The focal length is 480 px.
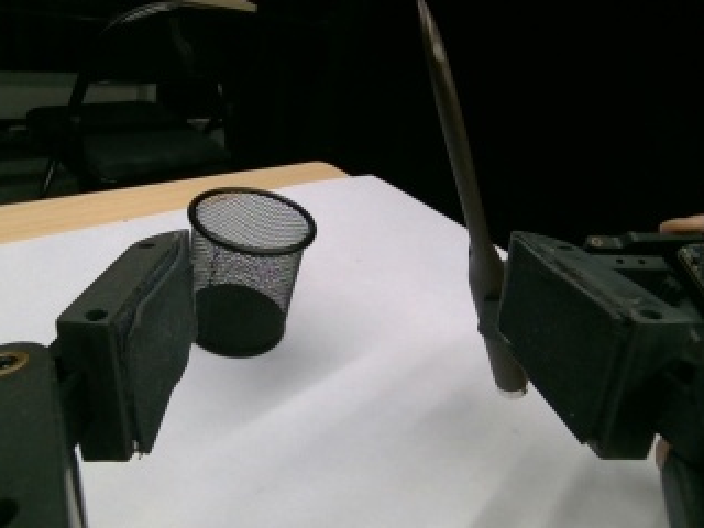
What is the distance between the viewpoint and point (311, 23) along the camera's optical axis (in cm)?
134.3

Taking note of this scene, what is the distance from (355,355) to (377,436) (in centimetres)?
7.8

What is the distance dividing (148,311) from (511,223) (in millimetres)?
1322

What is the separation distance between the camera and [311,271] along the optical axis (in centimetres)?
47.6

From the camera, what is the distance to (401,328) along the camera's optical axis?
1.444 ft

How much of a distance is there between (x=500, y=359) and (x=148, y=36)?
91.7 centimetres

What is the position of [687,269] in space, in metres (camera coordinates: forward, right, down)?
(0.240, 0.161, 0.003)

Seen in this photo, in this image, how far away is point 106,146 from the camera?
3.493 feet

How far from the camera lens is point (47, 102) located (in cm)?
147.6

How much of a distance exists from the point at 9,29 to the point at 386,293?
1691mm

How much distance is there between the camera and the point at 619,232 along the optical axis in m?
1.148

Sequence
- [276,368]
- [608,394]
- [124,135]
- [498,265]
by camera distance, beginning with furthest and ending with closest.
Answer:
[124,135] → [276,368] → [498,265] → [608,394]

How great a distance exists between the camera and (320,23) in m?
1.368

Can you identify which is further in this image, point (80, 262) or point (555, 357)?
point (80, 262)

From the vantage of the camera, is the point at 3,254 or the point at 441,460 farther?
the point at 3,254

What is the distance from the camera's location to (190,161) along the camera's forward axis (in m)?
1.157

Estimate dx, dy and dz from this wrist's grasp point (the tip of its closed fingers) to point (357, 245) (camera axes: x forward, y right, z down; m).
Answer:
(0.435, 0.003, -0.023)

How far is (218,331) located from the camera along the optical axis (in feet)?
1.118

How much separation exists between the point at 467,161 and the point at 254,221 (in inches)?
9.05

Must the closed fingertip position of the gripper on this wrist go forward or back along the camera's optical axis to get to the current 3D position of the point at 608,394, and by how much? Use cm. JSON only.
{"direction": "back", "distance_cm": 3.4}

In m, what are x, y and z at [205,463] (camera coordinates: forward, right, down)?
(0.278, -0.087, 0.119)

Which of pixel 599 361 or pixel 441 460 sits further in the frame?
pixel 441 460

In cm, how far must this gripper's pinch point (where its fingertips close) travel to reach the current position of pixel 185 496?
21.6

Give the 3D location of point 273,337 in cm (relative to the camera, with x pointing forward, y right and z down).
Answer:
(36.7, -6.1, 5.7)

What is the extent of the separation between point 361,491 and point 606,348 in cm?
25.1

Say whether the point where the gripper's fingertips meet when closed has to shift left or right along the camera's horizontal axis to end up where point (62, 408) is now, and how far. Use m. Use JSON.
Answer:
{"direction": "left", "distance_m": 0.039}

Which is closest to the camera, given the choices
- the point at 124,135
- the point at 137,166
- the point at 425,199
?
the point at 137,166
